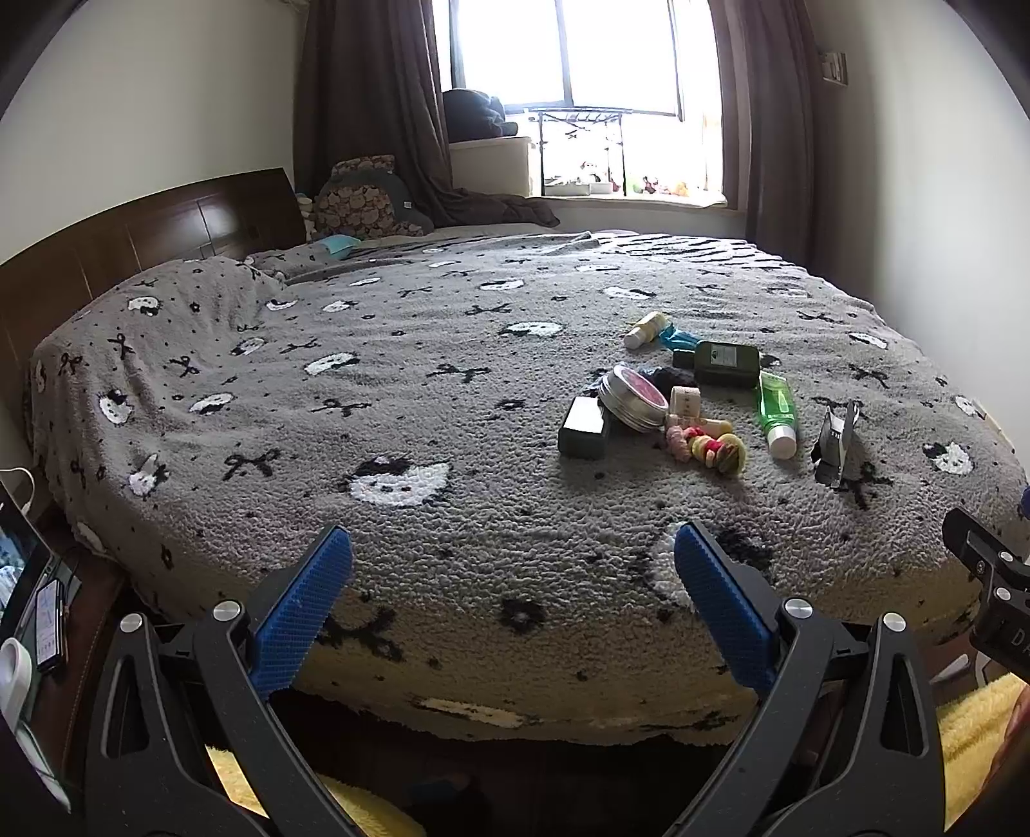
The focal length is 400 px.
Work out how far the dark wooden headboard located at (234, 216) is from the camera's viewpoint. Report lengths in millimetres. 1125
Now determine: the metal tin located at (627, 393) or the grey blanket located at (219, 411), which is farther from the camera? grey blanket
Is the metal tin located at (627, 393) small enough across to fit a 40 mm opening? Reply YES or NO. NO.
